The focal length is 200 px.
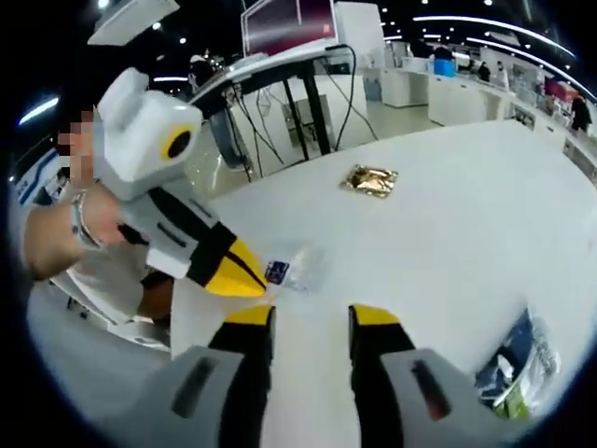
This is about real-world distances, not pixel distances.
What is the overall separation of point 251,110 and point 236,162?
861 millimetres

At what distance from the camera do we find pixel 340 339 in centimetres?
12.0

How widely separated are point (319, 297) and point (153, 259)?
0.127 meters

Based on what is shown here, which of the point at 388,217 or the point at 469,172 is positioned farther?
the point at 469,172

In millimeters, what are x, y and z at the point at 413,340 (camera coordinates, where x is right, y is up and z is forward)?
(74, -86, 104)

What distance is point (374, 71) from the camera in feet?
9.318

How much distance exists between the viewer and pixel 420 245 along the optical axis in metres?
0.158

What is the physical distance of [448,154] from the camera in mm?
255

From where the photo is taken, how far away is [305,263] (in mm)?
175

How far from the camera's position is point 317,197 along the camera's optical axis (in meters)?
0.240

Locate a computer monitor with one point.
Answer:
[289, 23]

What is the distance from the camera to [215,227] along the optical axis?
146mm

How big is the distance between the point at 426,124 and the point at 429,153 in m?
2.652

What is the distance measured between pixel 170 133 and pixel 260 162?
1702 mm

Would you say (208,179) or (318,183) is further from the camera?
(208,179)

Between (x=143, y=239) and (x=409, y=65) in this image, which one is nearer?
(x=143, y=239)

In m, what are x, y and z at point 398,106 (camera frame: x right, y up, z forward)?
(1.600, 2.017, 2.820)

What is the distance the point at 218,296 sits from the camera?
0.544ft
